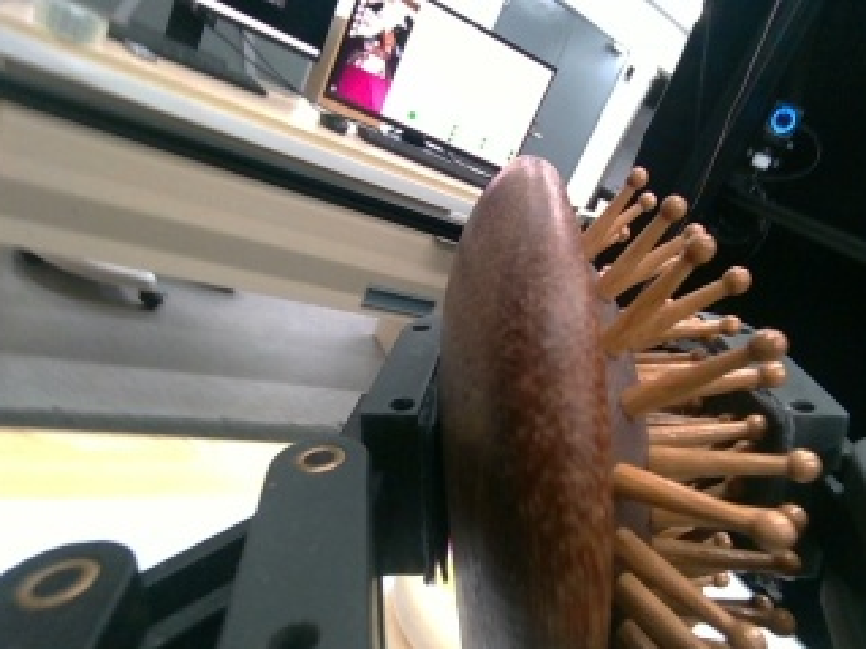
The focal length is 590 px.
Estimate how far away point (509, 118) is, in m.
1.844
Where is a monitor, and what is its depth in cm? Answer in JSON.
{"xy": [430, 74], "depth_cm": 168.6}
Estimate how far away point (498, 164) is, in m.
1.904
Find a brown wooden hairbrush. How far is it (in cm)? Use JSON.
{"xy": [552, 414], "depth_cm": 6.3}
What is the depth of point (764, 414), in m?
0.088
